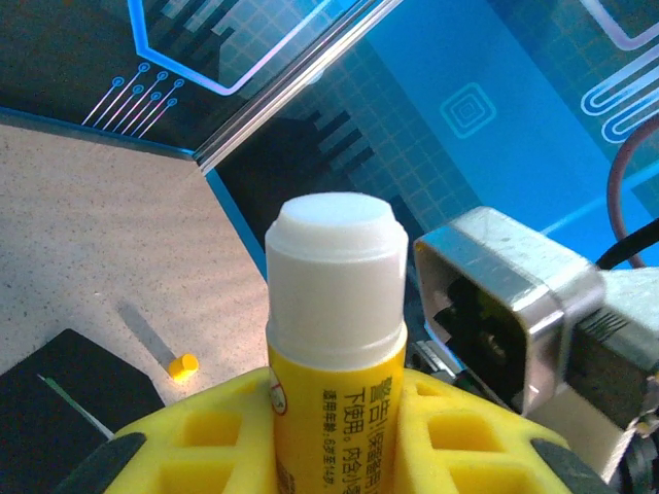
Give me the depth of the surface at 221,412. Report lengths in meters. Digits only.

0.072

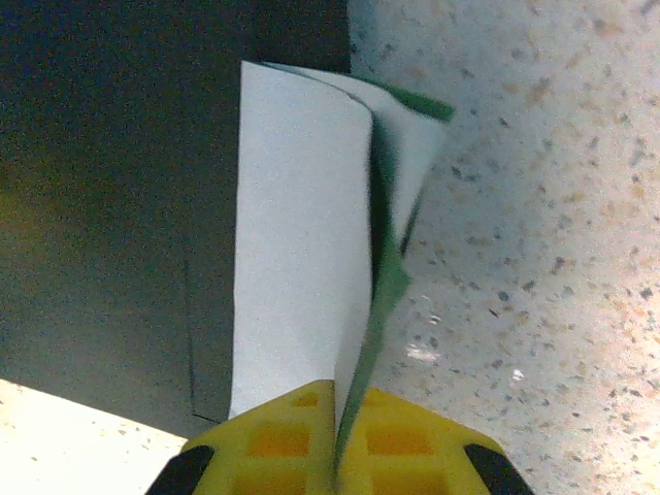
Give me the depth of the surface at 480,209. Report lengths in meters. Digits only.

0.102

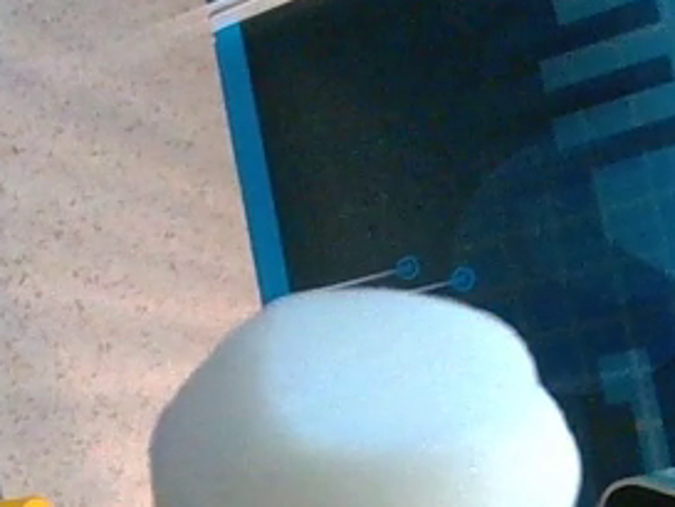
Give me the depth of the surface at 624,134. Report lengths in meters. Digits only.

0.680

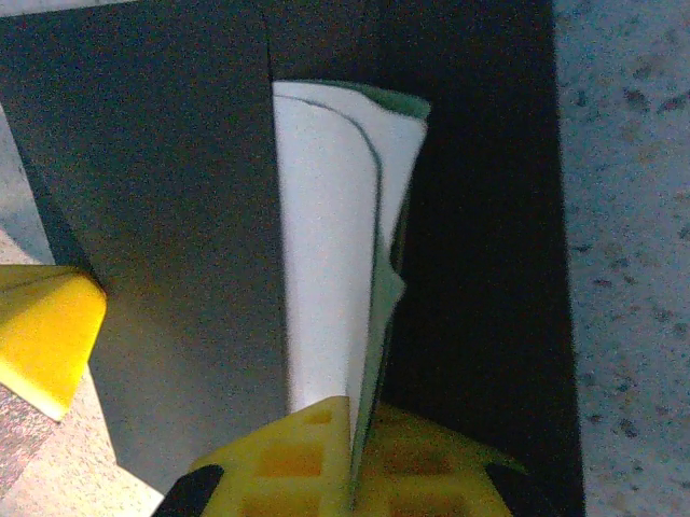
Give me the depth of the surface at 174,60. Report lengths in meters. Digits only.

0.084

